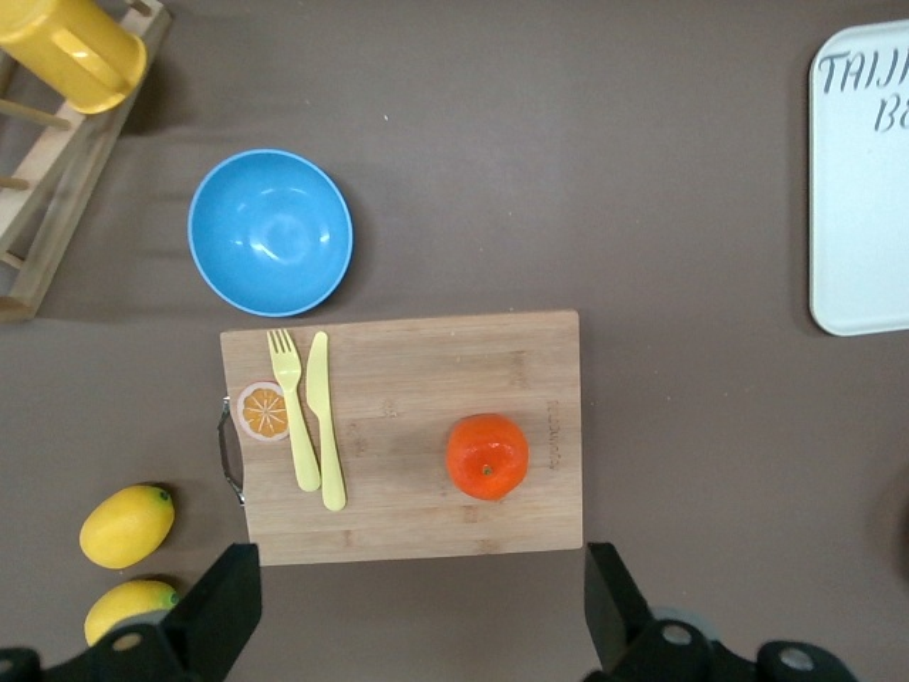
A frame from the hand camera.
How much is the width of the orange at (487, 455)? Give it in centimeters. 7.0 centimeters
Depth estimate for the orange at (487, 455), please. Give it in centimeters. 46.5 centimeters
